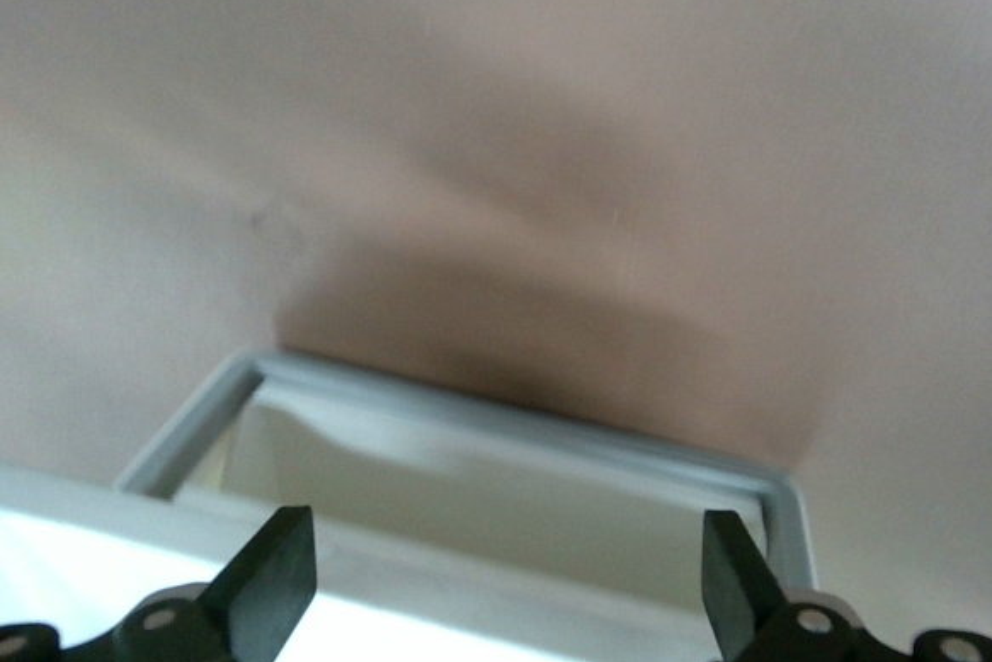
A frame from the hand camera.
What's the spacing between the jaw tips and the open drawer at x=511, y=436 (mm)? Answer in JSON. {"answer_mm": 154}
